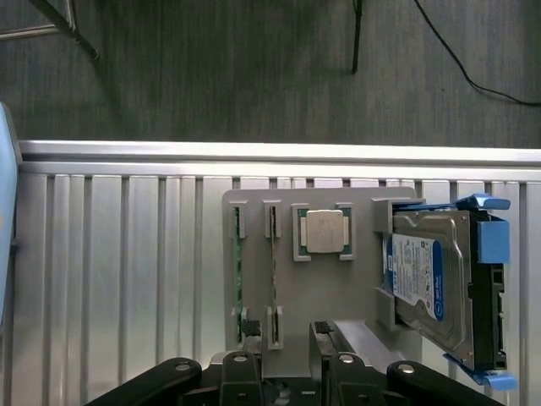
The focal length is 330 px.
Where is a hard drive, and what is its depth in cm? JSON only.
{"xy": [445, 292], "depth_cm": 23.2}
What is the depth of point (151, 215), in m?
0.36
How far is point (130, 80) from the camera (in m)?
1.19
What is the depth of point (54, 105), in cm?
117.2
